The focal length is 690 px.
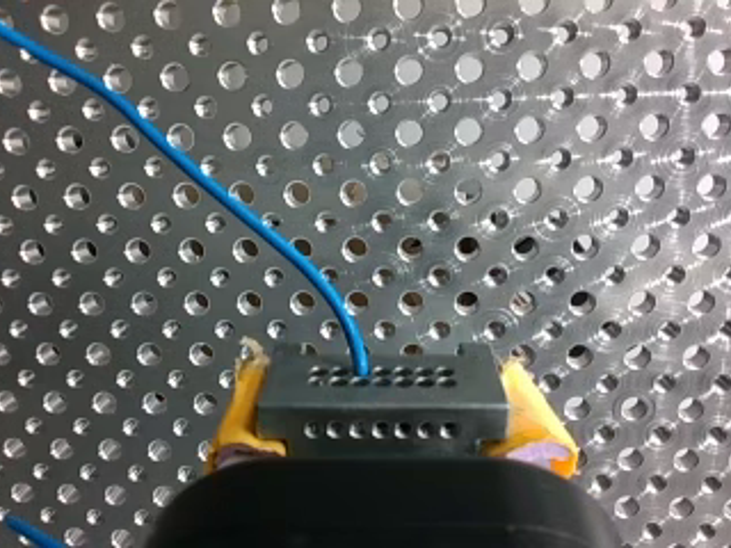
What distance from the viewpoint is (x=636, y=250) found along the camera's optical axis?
0.24 meters

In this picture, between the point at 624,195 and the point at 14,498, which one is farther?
the point at 14,498

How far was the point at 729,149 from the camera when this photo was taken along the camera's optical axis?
0.747ft

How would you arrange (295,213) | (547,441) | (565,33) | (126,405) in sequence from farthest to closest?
1. (126,405)
2. (295,213)
3. (565,33)
4. (547,441)

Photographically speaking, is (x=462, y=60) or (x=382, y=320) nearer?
(x=462, y=60)

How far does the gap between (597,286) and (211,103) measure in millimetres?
150

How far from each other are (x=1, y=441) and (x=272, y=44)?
0.19 metres

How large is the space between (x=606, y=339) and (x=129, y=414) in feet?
0.60

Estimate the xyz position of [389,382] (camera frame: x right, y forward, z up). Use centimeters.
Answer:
(0.4, 11.5, -1.8)

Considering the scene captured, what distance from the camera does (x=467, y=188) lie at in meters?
0.24

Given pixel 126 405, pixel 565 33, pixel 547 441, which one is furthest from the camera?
pixel 126 405

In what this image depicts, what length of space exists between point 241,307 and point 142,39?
9.8 centimetres

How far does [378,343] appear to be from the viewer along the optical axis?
0.831ft

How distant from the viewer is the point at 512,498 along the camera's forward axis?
78 millimetres

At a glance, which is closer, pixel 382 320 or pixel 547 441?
pixel 547 441

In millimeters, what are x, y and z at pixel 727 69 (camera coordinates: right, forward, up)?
(116, 222, 65)

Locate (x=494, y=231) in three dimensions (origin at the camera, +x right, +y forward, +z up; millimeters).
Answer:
(45, 241, 15)

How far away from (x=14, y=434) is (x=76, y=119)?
0.13m

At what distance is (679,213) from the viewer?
9.20 inches

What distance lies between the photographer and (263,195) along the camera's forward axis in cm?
24.5

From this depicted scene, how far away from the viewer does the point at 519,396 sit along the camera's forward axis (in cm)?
12.0

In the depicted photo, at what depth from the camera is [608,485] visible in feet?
0.85

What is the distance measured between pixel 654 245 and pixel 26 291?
0.23 m
